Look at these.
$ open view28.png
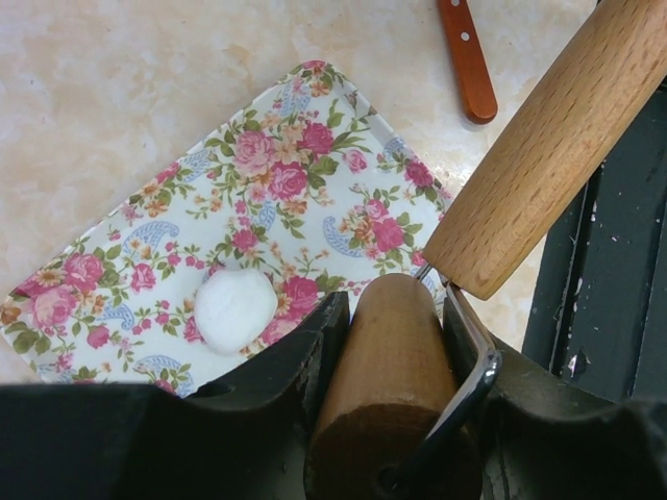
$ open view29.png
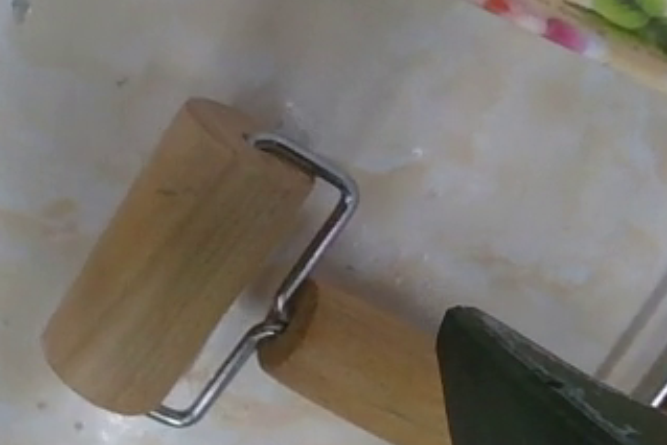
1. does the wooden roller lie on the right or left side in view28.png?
right
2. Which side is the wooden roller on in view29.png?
left
